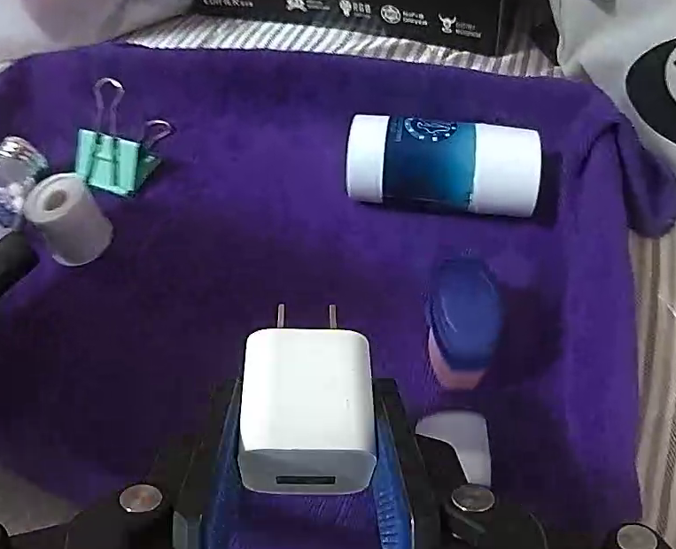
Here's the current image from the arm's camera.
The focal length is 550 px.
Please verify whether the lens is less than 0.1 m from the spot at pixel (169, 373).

No

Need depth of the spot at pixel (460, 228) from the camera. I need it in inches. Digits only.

8.4

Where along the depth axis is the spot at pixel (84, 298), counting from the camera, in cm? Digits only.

20.8

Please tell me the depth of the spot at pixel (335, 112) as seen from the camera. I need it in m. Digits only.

0.244

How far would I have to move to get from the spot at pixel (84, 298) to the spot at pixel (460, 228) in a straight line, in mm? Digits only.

156

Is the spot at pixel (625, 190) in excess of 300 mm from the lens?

No

